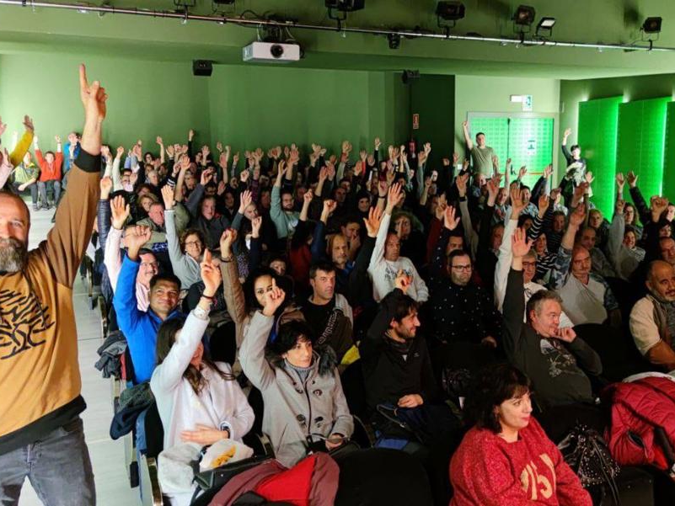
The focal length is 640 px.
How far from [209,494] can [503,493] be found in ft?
3.31

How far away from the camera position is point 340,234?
4.70 meters

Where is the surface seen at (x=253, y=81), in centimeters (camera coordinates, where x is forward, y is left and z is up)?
(1175, 156, 318)

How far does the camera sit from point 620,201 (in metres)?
5.65

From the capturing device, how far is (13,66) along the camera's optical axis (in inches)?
422

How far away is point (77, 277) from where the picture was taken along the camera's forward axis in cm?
737

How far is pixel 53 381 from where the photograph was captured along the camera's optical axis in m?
1.91

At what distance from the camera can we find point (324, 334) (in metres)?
3.56

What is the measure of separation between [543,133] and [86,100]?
10949 mm

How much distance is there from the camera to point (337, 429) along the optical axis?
2.90 metres

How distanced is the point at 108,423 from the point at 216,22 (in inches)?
166

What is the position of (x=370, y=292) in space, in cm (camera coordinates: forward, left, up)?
(434, -22, -27)

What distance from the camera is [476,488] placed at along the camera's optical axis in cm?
226

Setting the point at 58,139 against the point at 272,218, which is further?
the point at 58,139

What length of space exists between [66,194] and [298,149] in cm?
1025

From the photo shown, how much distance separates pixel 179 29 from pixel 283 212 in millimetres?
2095

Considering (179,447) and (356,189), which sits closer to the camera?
(179,447)

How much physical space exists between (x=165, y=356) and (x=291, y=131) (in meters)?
9.70

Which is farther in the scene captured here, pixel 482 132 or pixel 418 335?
pixel 482 132

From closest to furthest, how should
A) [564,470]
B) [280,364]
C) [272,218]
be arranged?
1. [564,470]
2. [280,364]
3. [272,218]

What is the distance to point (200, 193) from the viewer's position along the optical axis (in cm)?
587

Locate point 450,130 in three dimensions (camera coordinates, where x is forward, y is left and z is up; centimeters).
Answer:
(1116, -196, 213)

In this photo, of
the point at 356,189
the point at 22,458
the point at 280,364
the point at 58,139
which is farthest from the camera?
the point at 58,139
